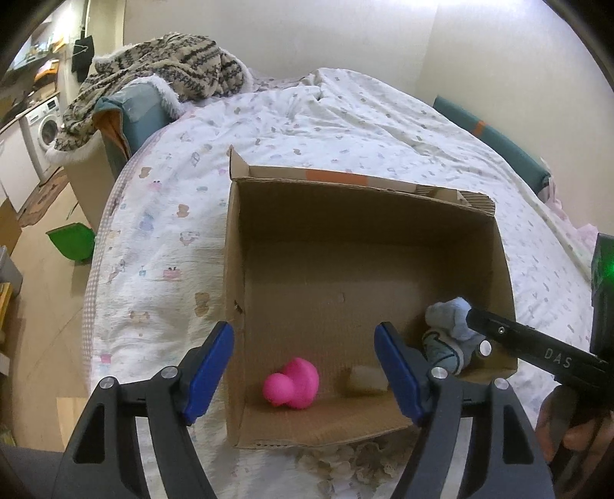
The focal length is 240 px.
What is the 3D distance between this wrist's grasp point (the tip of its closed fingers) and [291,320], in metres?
0.11

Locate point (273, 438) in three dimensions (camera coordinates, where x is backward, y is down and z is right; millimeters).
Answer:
(-119, 113, -20)

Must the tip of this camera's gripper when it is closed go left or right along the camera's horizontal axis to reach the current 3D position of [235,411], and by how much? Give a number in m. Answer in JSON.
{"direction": "left", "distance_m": 0.046}

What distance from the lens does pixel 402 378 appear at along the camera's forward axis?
7.7cm

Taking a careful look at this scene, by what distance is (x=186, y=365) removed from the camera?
7.6cm

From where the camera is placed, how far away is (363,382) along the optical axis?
213mm

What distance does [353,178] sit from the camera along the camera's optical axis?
35.3cm

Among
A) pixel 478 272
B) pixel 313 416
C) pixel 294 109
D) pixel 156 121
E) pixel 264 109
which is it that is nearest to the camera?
pixel 313 416

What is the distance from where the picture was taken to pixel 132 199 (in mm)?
273

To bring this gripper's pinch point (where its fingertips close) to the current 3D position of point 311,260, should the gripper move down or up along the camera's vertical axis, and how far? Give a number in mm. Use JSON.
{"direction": "up", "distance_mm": 36}

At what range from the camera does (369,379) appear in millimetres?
215

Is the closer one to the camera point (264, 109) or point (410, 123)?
point (264, 109)

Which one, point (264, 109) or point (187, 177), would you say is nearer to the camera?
point (187, 177)

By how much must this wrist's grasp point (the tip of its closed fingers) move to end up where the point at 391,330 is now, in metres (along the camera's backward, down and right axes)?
(0.028, -0.002, 0.041)

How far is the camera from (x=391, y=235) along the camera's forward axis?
260mm

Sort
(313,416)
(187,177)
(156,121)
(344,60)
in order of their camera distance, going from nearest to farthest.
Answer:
(313,416)
(187,177)
(156,121)
(344,60)

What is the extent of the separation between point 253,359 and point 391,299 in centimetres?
16.7

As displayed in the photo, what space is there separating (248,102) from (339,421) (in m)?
0.87

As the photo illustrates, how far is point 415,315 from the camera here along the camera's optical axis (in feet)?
0.85

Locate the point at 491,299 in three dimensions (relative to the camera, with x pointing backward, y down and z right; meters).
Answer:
(-0.211, 0.045, 0.220)

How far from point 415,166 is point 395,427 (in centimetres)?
66.1

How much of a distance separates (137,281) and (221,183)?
0.770 feet

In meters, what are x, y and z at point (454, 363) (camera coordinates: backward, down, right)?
(-0.199, 0.110, 0.162)

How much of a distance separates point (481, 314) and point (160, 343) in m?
0.31

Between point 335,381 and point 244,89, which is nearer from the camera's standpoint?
point 335,381

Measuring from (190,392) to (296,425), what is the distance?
0.379ft

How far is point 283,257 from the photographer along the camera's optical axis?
25.6 cm
